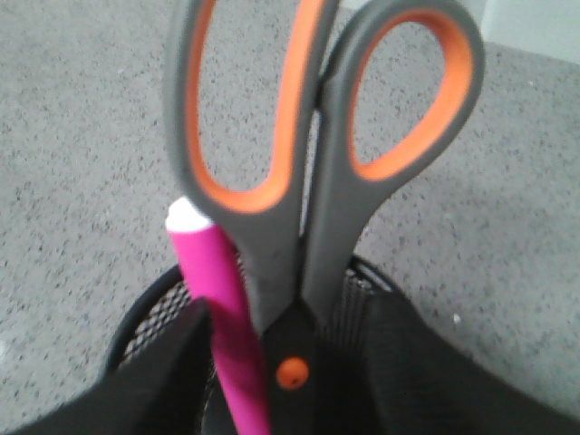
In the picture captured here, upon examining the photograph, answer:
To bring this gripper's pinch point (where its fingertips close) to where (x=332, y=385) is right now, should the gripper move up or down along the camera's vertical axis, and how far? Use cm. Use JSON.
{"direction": "down", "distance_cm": 2.2}

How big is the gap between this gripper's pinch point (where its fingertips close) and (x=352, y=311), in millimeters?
19

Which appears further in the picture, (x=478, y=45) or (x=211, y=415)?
(x=211, y=415)

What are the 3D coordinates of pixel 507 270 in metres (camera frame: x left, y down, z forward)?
(-0.105, 0.030, 0.218)

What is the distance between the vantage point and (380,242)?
236mm

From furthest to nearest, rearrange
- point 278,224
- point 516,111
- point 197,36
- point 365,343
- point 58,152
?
point 58,152
point 516,111
point 365,343
point 278,224
point 197,36

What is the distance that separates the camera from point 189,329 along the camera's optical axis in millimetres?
95

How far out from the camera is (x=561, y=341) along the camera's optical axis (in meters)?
0.198

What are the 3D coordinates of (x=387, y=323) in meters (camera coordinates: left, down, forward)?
(-0.021, 0.026, 0.101)

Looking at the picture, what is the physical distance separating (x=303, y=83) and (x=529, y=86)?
9.91 inches

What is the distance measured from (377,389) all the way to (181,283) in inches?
2.70

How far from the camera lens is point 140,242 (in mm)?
259

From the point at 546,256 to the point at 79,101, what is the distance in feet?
1.068

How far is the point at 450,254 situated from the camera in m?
0.227

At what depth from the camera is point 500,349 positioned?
0.655 ft

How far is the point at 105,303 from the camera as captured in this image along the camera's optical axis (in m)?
0.241

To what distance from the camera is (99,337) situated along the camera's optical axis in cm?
23.0

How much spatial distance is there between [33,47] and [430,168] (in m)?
0.348

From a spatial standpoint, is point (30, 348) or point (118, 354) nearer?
point (118, 354)

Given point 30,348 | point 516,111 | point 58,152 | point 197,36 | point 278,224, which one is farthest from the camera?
point 58,152

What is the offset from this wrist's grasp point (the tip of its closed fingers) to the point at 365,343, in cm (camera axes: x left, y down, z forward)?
(-1.9, 0.5, 0.5)

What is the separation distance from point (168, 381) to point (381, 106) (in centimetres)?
24.3

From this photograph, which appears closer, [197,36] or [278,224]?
[197,36]

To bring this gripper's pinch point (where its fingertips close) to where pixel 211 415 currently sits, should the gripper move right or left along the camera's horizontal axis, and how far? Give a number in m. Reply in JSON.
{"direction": "left", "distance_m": 0.026}

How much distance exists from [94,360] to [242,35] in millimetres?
257

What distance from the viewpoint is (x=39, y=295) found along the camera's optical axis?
0.249 meters

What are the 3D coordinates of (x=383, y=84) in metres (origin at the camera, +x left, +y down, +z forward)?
(-0.061, -0.083, 0.300)
